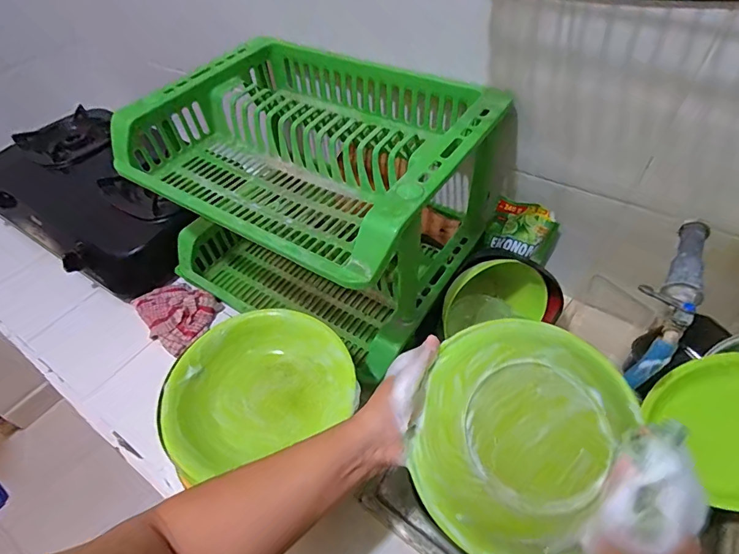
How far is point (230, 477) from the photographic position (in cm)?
36.6

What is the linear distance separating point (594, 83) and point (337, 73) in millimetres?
395

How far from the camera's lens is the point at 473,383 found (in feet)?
1.25

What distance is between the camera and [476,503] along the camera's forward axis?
1.152 ft

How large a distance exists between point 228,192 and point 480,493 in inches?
19.75

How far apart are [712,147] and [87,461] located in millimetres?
2036

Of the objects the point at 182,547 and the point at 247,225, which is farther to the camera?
the point at 247,225

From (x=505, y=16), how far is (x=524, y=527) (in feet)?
1.82

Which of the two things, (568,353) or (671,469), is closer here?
(671,469)

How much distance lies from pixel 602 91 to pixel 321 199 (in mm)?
387

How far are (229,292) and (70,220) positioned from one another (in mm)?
418

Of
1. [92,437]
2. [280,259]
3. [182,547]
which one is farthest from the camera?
[92,437]

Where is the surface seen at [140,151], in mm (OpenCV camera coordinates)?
(-340, -187, 612)

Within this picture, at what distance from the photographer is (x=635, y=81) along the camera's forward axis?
0.49 meters

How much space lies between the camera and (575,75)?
51.9 centimetres

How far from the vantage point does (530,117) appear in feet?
1.91

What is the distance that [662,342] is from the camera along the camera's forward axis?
450mm

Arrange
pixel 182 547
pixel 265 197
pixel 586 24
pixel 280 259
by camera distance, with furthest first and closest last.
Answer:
pixel 280 259 > pixel 265 197 > pixel 586 24 > pixel 182 547

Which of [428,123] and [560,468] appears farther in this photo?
[428,123]

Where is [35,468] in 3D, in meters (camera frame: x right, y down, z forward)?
(-1.235, 0.707, 1.526)

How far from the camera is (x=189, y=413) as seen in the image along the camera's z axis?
477 mm

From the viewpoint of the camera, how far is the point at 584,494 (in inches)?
13.39

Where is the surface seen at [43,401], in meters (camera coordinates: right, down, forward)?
(-1.166, 0.447, 1.479)
